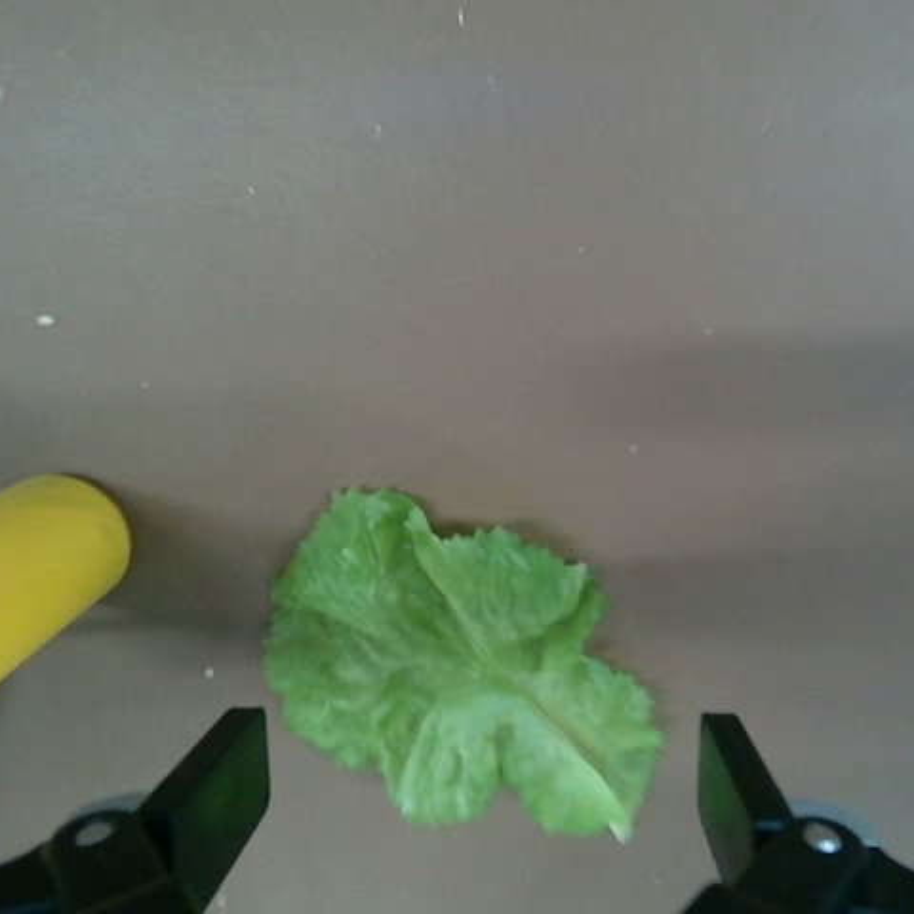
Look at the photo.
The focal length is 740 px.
Knock the lettuce leaf into the yellow squeeze bottle seen at (23, 560): which way does the yellow squeeze bottle seen at (23, 560) go on camera, left or right?
left
Which direction, left or right from the camera's perspective, does the lettuce leaf travel if someone pushes it directly toward the yellow squeeze bottle seen at (23, 560)?
left
